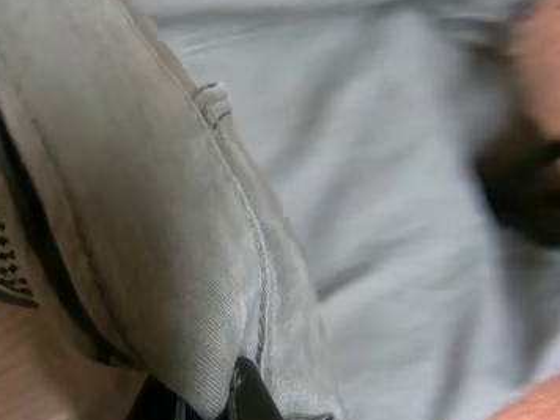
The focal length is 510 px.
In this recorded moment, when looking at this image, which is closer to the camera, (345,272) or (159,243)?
(159,243)

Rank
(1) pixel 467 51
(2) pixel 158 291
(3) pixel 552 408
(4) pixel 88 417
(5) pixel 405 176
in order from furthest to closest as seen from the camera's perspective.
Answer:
(3) pixel 552 408
(1) pixel 467 51
(5) pixel 405 176
(4) pixel 88 417
(2) pixel 158 291

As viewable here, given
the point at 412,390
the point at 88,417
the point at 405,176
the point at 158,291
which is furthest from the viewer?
the point at 405,176

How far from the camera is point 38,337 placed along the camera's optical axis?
0.232 metres

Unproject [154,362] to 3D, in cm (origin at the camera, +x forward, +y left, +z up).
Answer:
(8.2, 2.0, -2.5)

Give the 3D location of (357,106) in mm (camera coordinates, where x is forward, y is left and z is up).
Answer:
(284, -41, 56)

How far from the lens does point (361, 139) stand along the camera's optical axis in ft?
0.934

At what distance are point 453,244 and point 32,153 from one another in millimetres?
255

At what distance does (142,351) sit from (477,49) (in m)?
0.296

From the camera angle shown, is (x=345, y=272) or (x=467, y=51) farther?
(x=467, y=51)

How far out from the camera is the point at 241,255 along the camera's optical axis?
0.095 metres

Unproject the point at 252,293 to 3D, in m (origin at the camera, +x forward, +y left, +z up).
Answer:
(0.095, 0.005, -0.015)

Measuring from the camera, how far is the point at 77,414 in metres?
0.240

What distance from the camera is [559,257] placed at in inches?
12.27

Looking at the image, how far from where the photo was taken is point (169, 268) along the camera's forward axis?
8.8cm

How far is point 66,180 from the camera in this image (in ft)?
0.301

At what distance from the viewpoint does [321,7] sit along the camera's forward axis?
272 mm

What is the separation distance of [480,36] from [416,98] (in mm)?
59

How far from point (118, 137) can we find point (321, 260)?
18.8 centimetres

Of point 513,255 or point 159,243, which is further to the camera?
point 513,255

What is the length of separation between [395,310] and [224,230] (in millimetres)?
207

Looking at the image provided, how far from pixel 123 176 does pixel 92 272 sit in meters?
0.019

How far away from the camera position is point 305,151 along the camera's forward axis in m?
0.274
